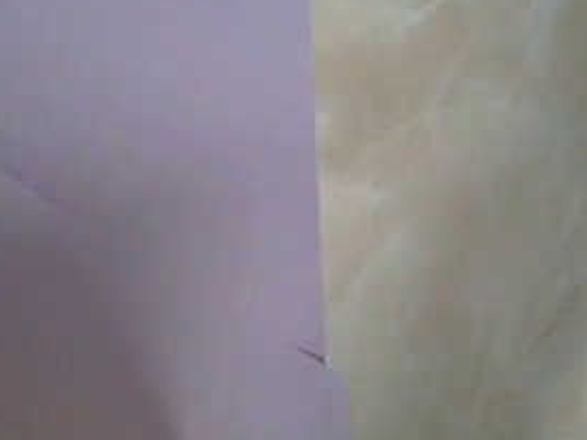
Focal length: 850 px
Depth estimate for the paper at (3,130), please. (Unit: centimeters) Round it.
roughly 7 centimeters
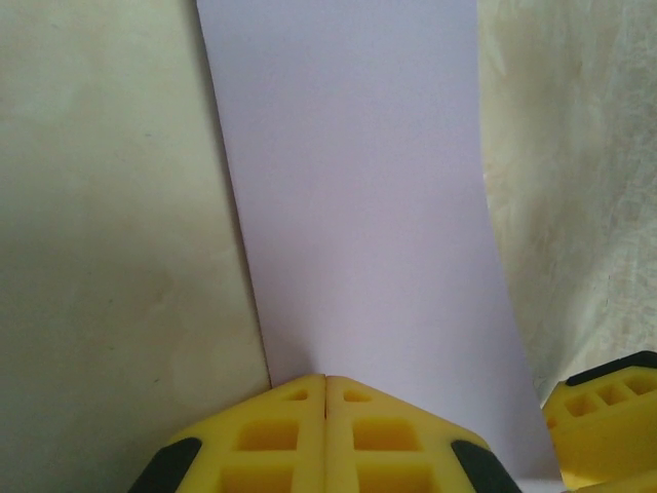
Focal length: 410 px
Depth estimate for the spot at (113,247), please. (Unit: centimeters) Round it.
roughly 6 centimeters
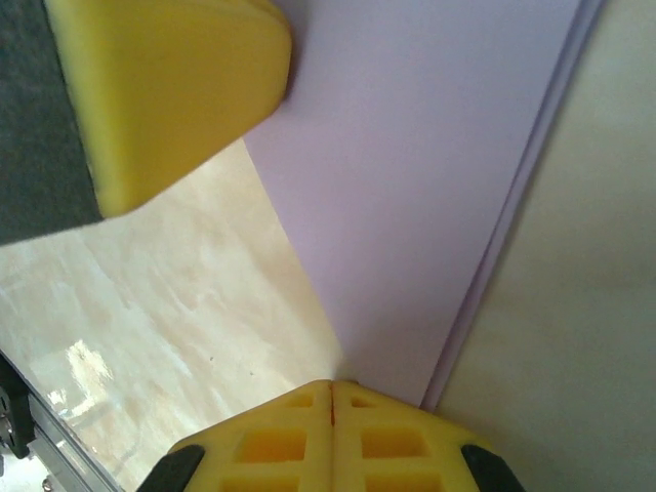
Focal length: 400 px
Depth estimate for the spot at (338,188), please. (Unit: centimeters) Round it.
roughly 8 centimeters
